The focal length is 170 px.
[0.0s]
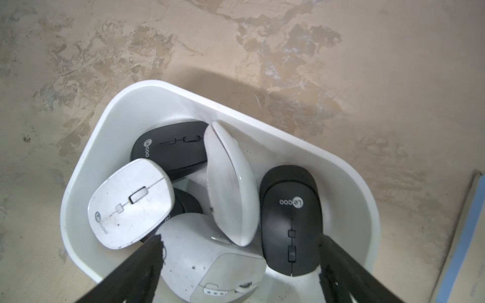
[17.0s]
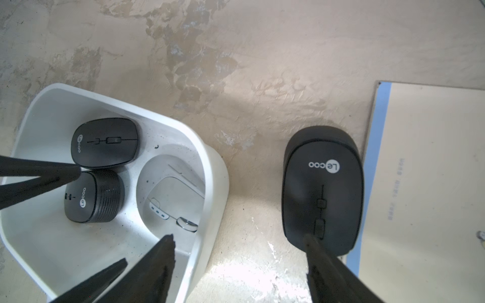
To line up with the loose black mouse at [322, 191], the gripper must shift right.
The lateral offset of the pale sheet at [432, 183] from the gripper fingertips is 14 cm right.
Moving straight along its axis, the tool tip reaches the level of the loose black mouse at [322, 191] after 4 cm.
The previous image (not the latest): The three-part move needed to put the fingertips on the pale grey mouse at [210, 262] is 3 cm left, 5 cm down and 2 cm forward.
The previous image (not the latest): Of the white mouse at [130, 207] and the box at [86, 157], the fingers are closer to the white mouse.
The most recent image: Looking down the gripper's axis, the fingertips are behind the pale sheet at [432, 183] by 4 cm.
